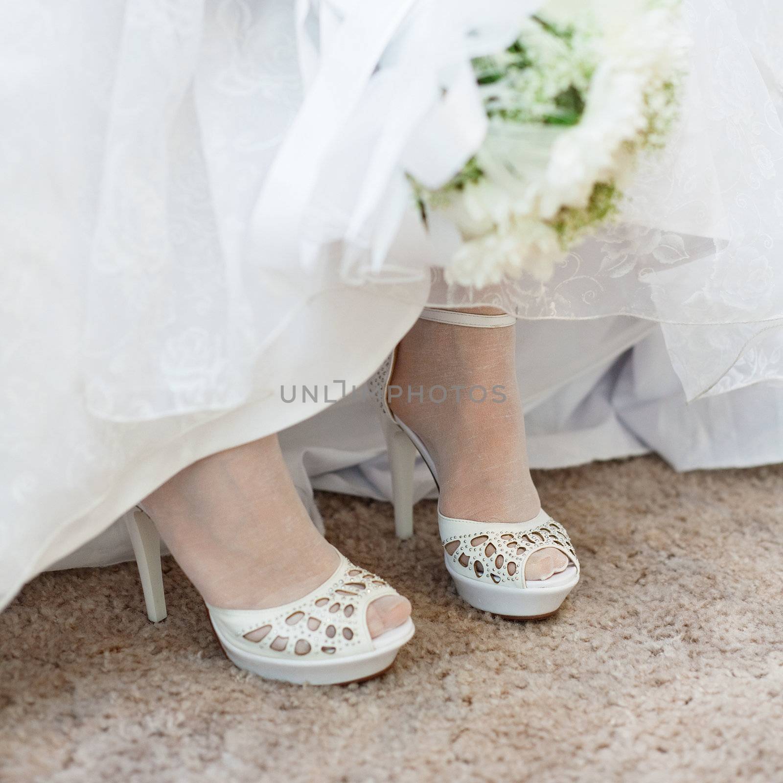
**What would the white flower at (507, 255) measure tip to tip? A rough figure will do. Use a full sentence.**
In real life, the white flower at (507, 255) is about 68 mm long.

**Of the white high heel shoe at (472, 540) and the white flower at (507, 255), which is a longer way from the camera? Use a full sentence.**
Of the white high heel shoe at (472, 540) and the white flower at (507, 255), the one farther from the camera is the white high heel shoe.

